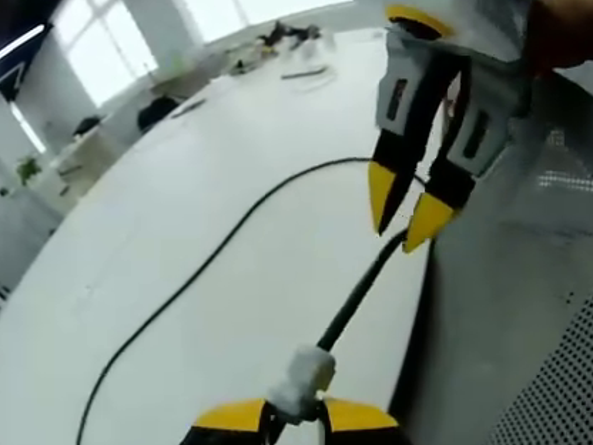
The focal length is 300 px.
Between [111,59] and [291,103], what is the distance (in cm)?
313.0

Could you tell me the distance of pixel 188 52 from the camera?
2277 millimetres

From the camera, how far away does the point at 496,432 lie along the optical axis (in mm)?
162

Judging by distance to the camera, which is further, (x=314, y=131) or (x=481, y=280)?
(x=314, y=131)

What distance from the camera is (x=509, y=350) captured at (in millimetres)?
209

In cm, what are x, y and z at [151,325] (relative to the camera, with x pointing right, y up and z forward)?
(-20.4, -14.0, 37.0)

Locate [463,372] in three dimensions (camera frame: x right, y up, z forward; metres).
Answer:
(0.151, -0.128, 0.213)

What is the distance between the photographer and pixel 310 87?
853mm

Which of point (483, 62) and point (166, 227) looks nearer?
point (483, 62)

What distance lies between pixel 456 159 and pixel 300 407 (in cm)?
13.8

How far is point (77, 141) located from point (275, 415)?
3.53 metres

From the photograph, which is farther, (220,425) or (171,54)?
(171,54)

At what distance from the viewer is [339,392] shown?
238 mm

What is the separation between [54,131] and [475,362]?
5.72 meters

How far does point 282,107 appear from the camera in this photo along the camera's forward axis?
78.4cm

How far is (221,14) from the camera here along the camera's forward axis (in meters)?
2.02

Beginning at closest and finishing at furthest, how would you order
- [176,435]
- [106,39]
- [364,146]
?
[176,435]
[364,146]
[106,39]

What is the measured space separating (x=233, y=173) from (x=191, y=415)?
17.80 inches

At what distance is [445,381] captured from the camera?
21.4cm

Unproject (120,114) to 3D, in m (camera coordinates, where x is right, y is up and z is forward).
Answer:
(-0.989, 0.650, 1.439)

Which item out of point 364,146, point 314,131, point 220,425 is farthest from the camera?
point 314,131

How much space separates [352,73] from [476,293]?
795mm

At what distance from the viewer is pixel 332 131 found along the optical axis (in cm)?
58.7
